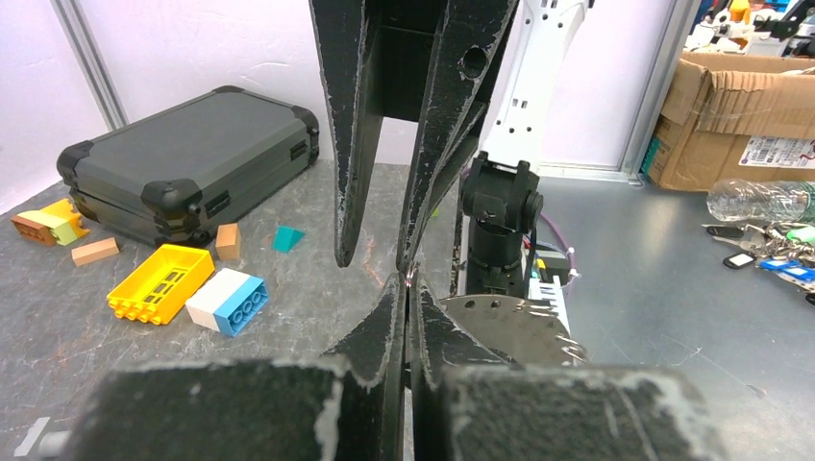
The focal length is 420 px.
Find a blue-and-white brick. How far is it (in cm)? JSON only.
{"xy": [230, 298], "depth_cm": 45.7}
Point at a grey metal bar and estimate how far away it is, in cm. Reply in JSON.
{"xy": [109, 95], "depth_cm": 82.0}
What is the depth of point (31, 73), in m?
0.691
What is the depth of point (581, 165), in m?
0.775
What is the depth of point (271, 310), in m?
0.484
